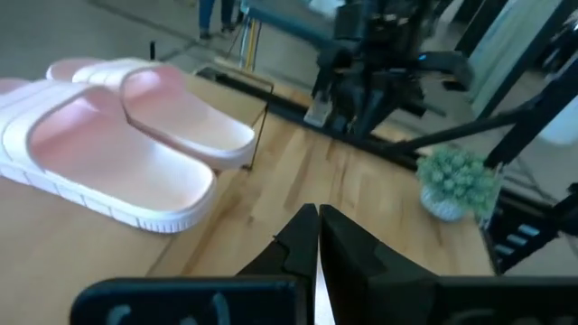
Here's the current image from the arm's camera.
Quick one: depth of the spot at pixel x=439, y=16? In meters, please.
It's roughly 0.297 meters from the lens.
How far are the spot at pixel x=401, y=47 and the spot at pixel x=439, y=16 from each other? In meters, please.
They're about 0.053 meters apart.
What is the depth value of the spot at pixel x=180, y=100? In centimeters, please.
Around 34.8 centimeters.
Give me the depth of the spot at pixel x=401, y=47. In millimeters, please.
293 millimeters.
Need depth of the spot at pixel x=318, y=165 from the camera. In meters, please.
It's roughly 0.621 meters from the lens.
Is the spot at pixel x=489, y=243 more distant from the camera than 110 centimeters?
No
